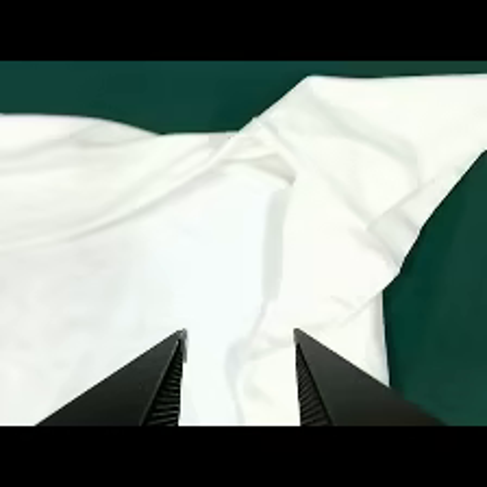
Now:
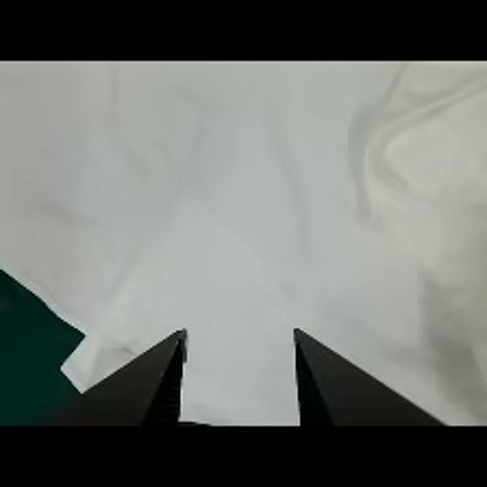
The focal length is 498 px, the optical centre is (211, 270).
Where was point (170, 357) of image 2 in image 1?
on the gripper
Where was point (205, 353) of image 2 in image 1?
out of view
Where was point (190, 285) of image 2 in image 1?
out of view
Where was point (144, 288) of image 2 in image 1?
out of view
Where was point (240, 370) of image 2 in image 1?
out of view
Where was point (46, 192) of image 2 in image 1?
out of view
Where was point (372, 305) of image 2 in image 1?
out of view
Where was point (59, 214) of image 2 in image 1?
out of view
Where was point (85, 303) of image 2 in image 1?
out of view
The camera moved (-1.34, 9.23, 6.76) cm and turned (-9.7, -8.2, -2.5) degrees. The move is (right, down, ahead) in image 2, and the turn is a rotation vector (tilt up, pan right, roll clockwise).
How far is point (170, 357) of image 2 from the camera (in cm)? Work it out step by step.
In image 1: it moves with the camera, so can't triangulate
Depth ≈ 14.1 cm
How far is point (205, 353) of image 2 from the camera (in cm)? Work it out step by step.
In image 1: out of view, so can't triangulate
Depth ≈ 37.4 cm
